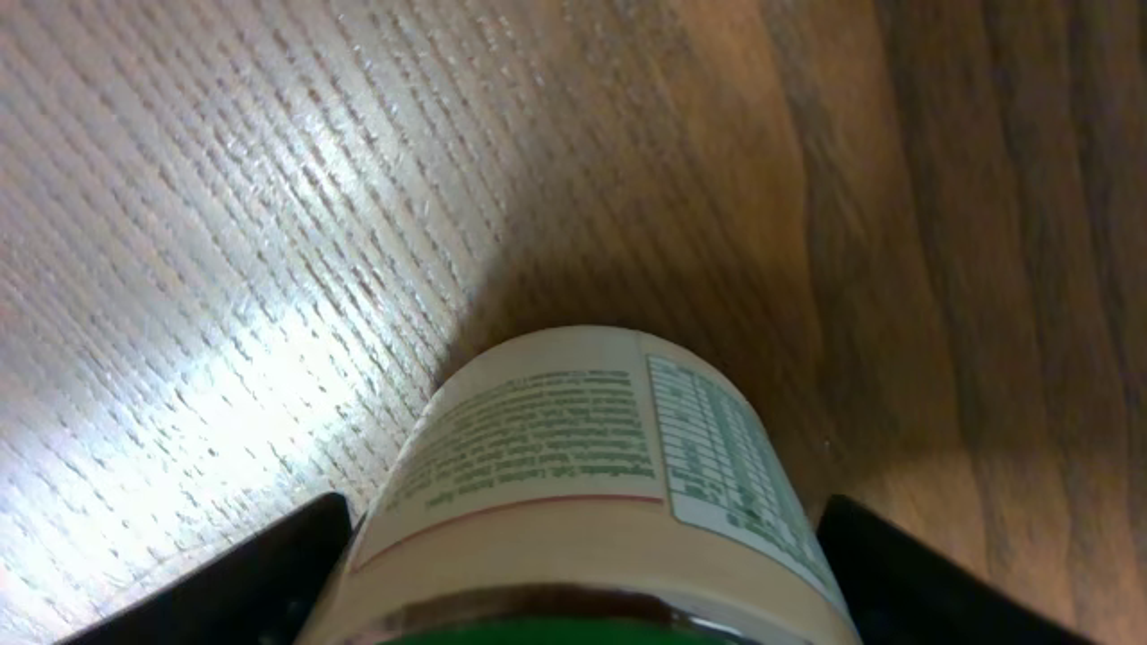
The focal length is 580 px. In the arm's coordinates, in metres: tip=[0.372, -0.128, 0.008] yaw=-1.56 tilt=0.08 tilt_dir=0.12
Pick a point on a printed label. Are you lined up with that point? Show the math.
Printed label: at (730, 491)
Spot straight below the gripper: (573, 461)
Error right in the image ~ 0.019 m
Error up in the image ~ 0.022 m (as if seen from straight overhead; perspective puts the point's pixel below the landing spot)
Image right, in the arm's axes = (cos(yaw), sin(yaw)) = (cos(-1.56), sin(-1.56)) = (0.011, -1.000)
Image up, in the arm's axes = (-sin(yaw), cos(yaw)) = (1.000, 0.011)
Move = error right * image right + error up * image up = 0.019 * (0.011, -1.000) + 0.022 * (1.000, 0.011) = (0.022, -0.019) m
New position = tip + move = (0.372, -0.128) + (0.022, -0.019) = (0.394, -0.147) m
Distance to move = sqrt(0.022**2 + (-0.019)**2) = 0.029 m
Lined up (within 0.02 m)? 0.029 >= 0.02, so no
